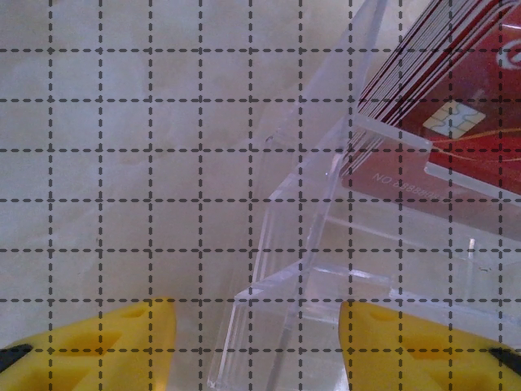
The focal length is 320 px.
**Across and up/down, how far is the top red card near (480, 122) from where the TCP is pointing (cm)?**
Right by 5.1 cm, then up by 5.6 cm.

